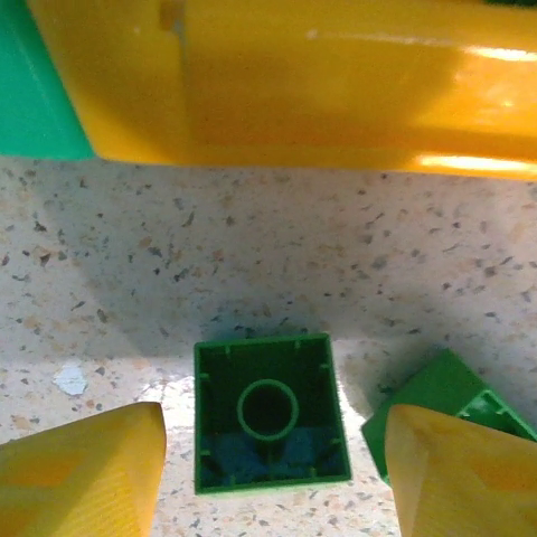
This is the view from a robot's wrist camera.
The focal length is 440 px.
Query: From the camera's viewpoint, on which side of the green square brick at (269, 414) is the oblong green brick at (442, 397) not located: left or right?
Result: left
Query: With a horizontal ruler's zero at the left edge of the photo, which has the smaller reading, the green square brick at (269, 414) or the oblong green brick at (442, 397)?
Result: the green square brick
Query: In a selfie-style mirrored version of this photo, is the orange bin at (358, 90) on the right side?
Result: no
